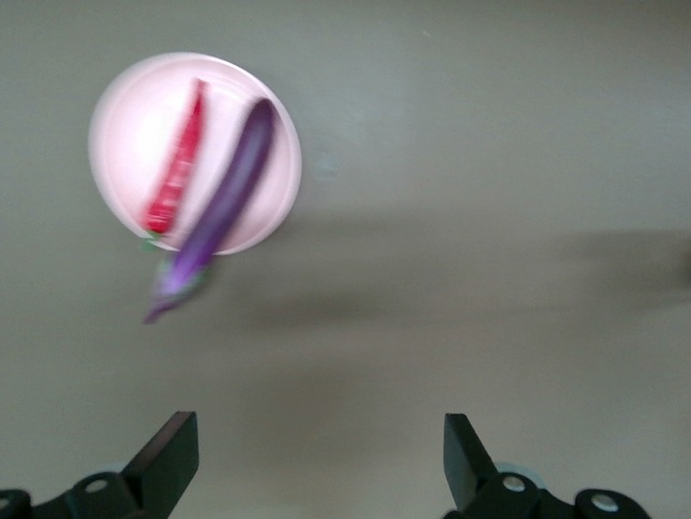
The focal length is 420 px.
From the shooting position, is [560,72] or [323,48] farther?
[560,72]

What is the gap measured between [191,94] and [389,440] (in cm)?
47.2

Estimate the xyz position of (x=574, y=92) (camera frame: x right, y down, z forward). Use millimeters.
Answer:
(253, -192, 465)

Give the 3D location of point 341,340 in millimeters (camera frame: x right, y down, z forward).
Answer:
(-9, 92, 507)

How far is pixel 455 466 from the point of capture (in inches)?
5.26

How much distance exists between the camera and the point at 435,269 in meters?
0.498

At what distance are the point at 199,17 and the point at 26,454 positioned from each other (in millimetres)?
538

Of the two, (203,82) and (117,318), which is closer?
(203,82)

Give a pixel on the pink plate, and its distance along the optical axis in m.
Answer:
(130,119), 0.418 m

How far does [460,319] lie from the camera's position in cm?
51.6

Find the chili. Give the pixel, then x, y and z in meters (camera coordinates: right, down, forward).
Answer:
(178, 163), at (-0.170, -0.100, 0.416)

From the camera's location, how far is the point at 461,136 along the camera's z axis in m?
0.464

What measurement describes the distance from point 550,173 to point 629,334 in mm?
248

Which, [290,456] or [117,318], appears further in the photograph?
[290,456]

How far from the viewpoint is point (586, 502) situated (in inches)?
3.78

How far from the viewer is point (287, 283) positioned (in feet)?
1.587

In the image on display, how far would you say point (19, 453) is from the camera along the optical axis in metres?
0.499

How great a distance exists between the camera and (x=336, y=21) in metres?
0.425

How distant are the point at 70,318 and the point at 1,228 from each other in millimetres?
116
